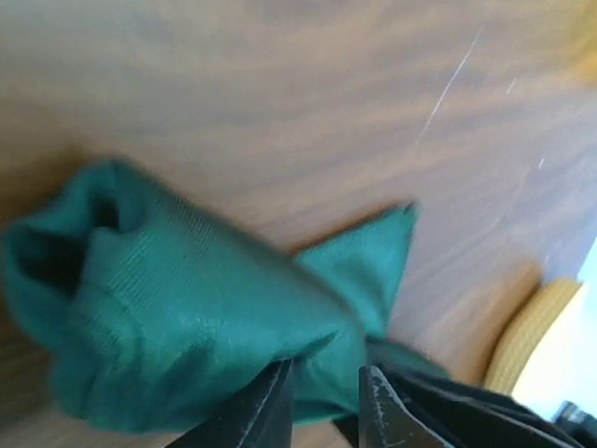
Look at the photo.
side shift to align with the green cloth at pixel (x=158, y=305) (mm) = left: 28
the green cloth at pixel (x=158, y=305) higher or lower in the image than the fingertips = higher
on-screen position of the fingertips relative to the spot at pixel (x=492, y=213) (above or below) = below
